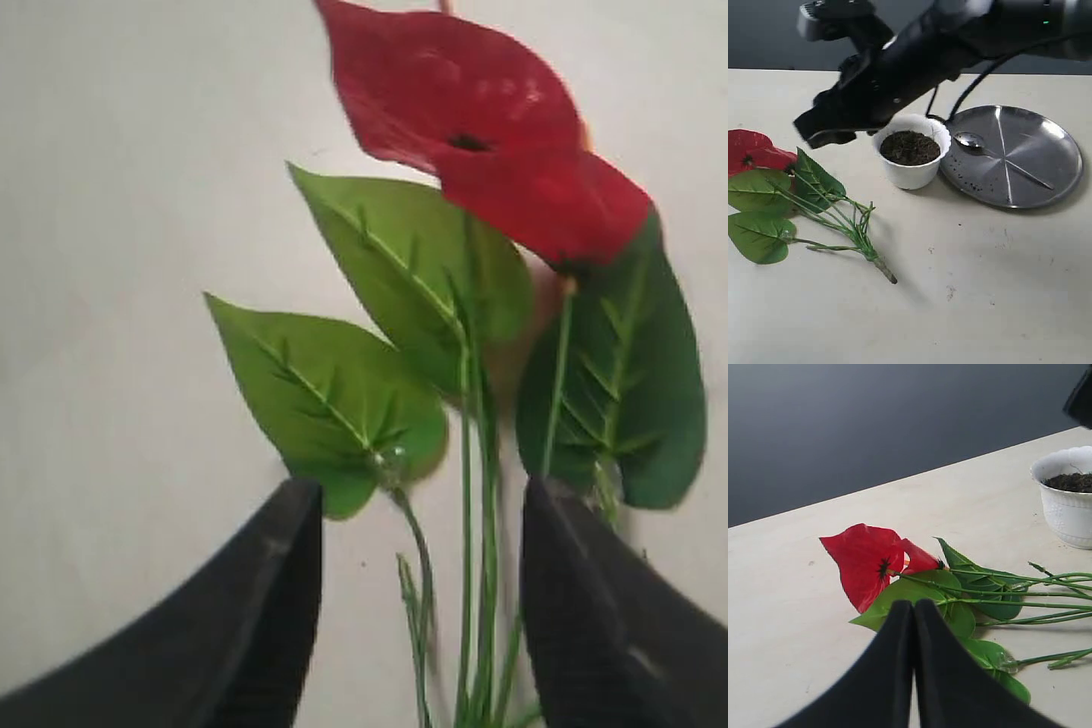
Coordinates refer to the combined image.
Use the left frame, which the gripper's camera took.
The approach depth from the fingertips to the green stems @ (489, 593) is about 13.3 cm.
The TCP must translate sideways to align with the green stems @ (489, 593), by 2.6 cm to the right.
